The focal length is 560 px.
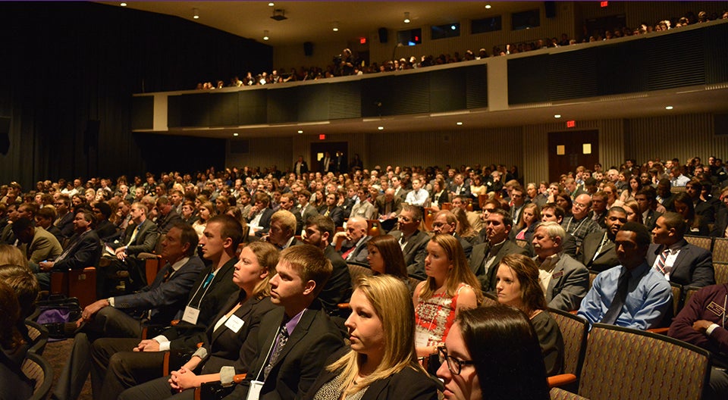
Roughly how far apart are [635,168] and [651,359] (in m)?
10.1

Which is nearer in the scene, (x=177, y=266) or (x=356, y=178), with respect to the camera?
(x=177, y=266)

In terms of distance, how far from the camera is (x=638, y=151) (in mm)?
14125

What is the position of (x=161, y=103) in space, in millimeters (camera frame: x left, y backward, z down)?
(6077, -16766, -2897)

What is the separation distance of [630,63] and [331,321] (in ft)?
32.1

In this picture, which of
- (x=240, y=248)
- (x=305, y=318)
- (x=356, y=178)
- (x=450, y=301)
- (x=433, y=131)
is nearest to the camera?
(x=305, y=318)

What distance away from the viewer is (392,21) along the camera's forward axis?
16.9 meters

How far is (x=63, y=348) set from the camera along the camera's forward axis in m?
4.61

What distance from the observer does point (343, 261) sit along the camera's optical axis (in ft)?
13.2

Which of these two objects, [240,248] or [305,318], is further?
[240,248]

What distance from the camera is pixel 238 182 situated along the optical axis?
13.3m

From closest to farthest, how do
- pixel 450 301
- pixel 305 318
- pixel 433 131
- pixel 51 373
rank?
pixel 51 373, pixel 305 318, pixel 450 301, pixel 433 131

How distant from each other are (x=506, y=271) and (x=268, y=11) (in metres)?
14.9

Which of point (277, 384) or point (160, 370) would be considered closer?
point (277, 384)

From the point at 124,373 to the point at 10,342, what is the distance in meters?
0.84

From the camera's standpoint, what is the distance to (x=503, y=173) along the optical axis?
13.1m

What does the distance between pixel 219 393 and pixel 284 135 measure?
1685 cm

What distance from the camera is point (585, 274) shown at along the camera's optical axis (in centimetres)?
352

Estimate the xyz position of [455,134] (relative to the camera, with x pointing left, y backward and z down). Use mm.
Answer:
(-2768, -16953, -1987)

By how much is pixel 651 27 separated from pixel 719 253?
11.0 m

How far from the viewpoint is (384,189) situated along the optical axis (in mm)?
11547

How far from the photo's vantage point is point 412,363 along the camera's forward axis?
1820 millimetres

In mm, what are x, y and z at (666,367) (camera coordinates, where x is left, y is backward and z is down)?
(-1163, -2148, 645)
